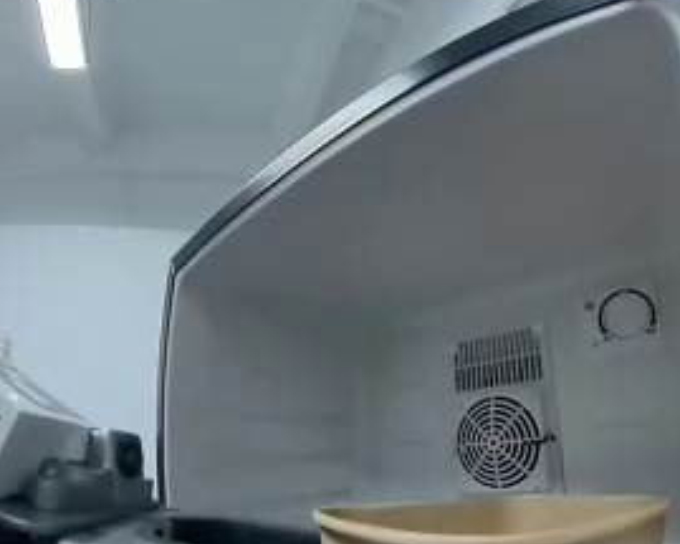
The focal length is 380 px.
dial pixel - <623, 315>
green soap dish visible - false
